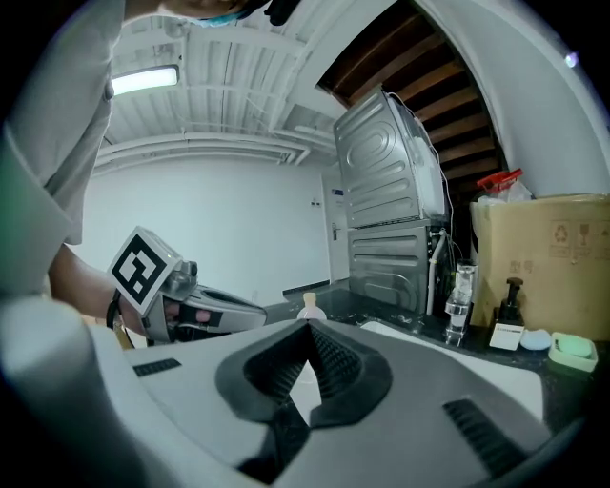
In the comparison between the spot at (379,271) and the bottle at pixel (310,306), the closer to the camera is the bottle at pixel (310,306).
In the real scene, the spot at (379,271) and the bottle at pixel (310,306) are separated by 57.0 centimeters, point to point.
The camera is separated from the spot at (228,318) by 14.4 centimeters.
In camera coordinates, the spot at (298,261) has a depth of 238.7 centimeters.
